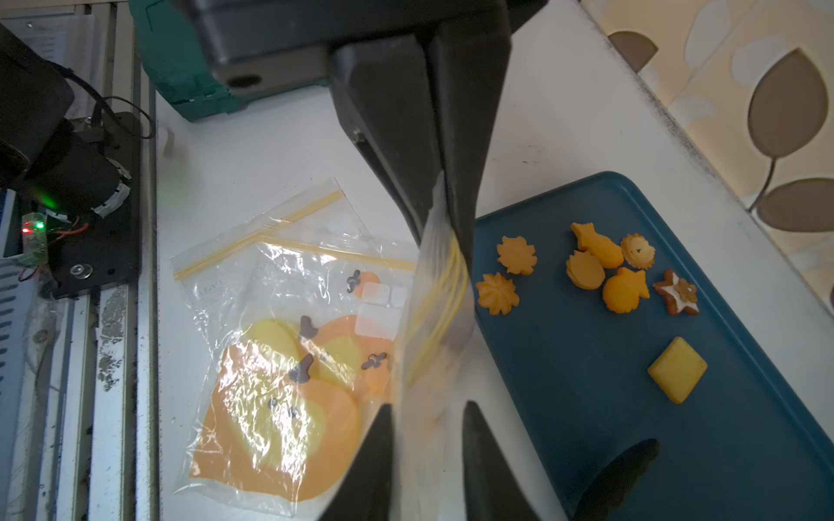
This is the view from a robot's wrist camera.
In the wrist camera image, pointing straight at the blue tray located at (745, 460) requires the gripper to move down.
Measured against the claw, the yellow square lies right.
Taken left-right from the claw, the blue tray is located 0.302 meters right.
Along the tool axis, the blue tray sits beyond the tool tip by 0.105 meters.
